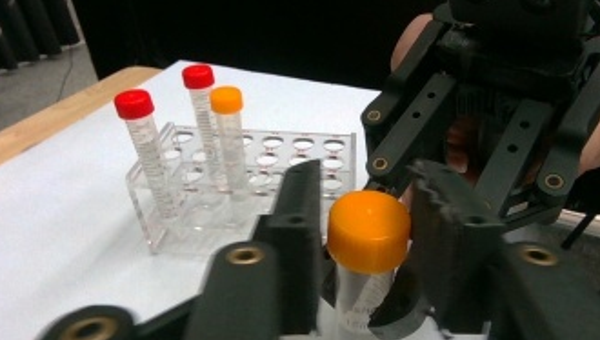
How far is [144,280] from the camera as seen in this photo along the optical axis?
291mm

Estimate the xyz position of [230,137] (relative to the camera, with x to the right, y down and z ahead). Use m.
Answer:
(-0.048, -0.023, 0.282)

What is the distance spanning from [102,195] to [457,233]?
36.7 cm

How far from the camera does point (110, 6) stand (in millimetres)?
1359

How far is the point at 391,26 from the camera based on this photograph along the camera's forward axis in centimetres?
104.1

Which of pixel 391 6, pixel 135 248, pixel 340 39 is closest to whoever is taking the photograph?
pixel 135 248

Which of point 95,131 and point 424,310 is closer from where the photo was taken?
point 424,310

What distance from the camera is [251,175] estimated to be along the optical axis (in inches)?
11.08

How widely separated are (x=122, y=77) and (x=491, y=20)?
60.5 cm

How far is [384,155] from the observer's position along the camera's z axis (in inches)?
5.49

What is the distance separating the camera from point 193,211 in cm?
28.8

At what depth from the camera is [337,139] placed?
315 millimetres

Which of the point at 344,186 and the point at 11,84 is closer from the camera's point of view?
the point at 344,186

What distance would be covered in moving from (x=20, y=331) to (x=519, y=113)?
12.17 inches

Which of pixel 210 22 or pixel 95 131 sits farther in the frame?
pixel 210 22

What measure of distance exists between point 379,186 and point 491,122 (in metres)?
0.06

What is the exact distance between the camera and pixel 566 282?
5.6 cm

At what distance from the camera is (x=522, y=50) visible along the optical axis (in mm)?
140

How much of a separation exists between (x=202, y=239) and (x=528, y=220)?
24.1 cm

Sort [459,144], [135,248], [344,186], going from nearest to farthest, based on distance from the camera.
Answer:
[459,144], [344,186], [135,248]

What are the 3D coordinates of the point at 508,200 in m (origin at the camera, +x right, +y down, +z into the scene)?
(0.063, 0.009, 0.114)

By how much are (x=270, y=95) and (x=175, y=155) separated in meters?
0.26

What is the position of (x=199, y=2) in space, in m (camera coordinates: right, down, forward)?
(-0.314, -0.526, 1.275)
